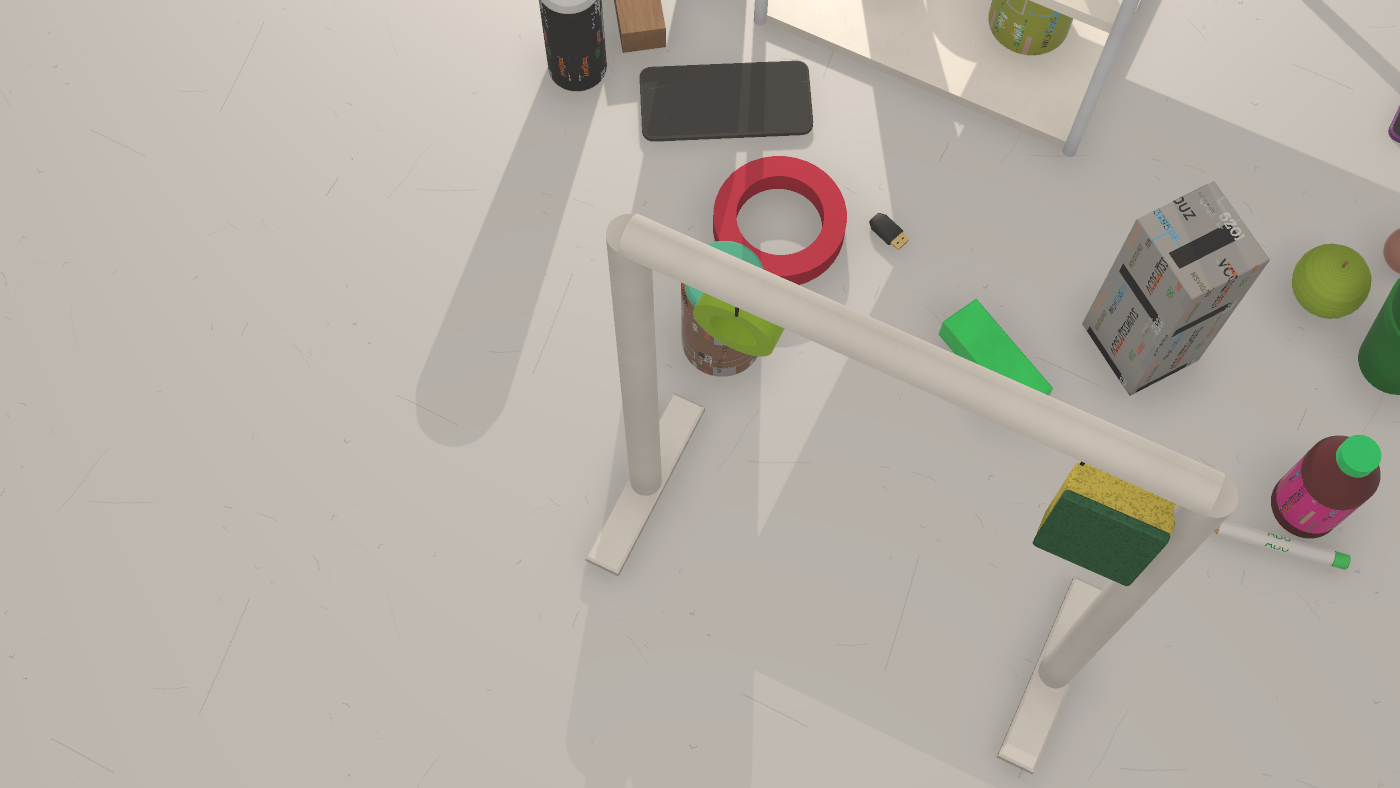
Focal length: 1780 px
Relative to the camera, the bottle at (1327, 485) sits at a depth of 1.37 m.
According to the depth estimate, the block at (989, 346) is 1.48 m from the camera.
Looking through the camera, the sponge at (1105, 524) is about 1.02 m away.
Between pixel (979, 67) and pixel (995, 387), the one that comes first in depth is pixel (995, 387).
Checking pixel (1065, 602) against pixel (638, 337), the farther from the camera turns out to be pixel (1065, 602).
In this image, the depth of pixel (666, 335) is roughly 1.52 m.
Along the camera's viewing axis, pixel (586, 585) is 1.44 m out.
